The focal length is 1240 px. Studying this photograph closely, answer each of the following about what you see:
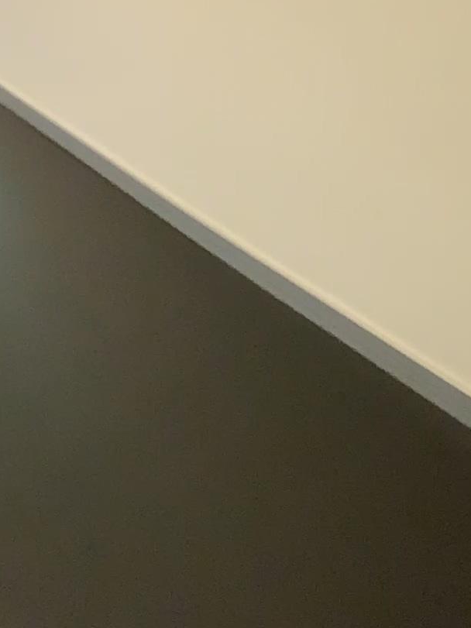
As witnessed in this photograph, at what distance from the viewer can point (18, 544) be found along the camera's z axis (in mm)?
2165

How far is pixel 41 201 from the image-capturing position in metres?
3.25

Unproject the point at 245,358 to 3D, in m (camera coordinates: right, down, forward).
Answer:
(0.02, 0.09, 2.46)

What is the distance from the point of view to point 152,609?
6.46 ft

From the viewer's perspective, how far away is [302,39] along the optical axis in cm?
201

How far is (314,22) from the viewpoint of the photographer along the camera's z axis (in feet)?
6.39

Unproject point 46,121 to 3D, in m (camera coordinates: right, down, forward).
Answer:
(-0.54, -0.56, 3.58)

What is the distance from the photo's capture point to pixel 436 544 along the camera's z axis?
1925 millimetres

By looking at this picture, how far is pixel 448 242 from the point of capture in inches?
75.1

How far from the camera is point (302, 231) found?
7.66 feet

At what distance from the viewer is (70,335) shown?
2680mm

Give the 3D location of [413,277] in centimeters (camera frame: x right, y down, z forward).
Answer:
(30, -6, 205)
